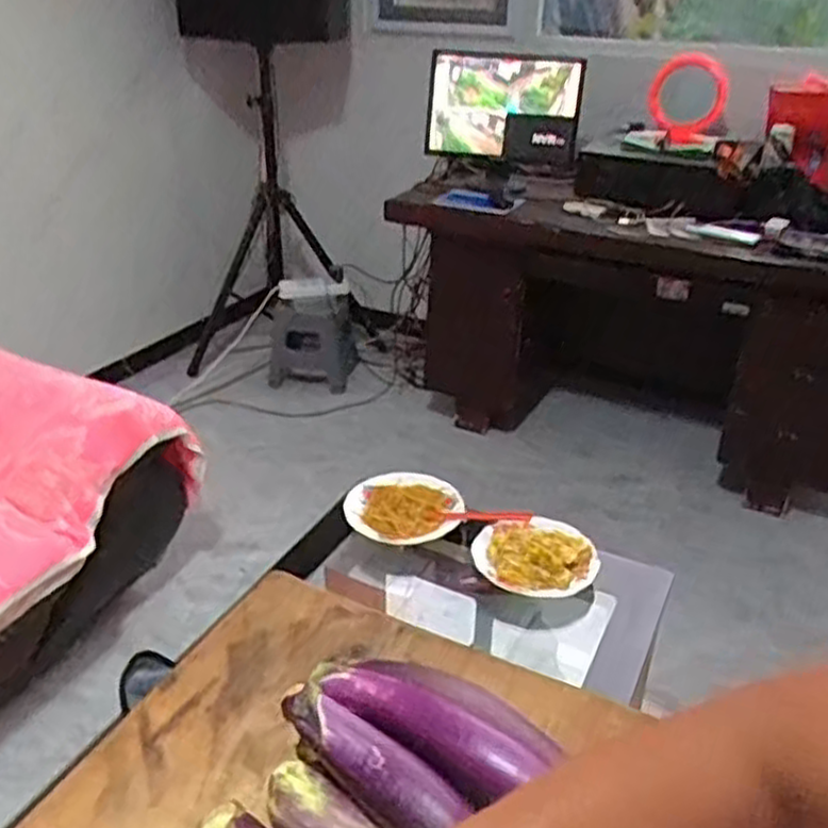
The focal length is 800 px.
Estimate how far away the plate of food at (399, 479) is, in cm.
143.1
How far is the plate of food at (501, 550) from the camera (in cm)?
131.6
